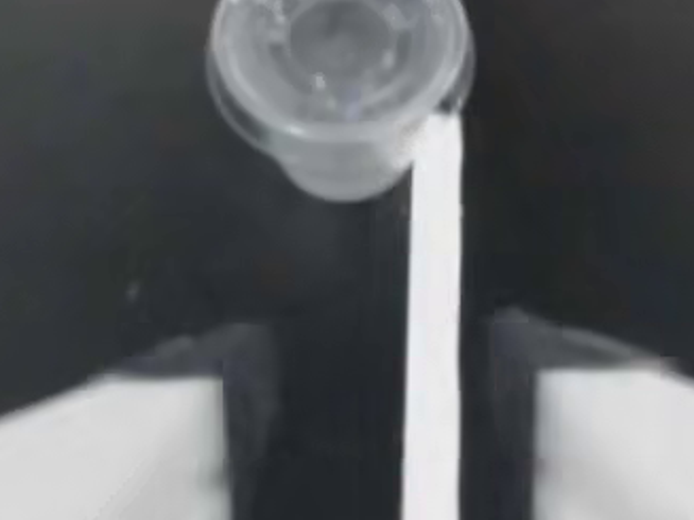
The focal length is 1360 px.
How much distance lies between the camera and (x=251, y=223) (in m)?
0.240

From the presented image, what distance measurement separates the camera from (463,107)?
0.816 ft

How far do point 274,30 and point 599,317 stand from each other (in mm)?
72

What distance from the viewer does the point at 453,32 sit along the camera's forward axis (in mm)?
203

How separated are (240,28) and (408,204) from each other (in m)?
0.049

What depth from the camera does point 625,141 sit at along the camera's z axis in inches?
9.60

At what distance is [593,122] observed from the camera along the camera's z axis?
0.246m

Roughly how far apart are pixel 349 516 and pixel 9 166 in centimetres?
9.0

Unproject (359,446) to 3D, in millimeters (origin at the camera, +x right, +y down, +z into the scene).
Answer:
(2, 30, 219)

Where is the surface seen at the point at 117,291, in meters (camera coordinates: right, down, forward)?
(-0.039, 0.005, 0.233)

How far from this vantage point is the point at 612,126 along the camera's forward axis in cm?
24.6

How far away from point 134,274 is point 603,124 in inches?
3.48

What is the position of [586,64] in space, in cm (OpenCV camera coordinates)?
(4.5, -3.7, 25.3)

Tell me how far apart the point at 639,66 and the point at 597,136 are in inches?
0.71

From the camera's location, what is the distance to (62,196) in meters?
0.243

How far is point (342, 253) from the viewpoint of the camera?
0.237 m

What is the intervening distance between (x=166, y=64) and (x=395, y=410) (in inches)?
3.21

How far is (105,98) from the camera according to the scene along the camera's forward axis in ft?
0.830
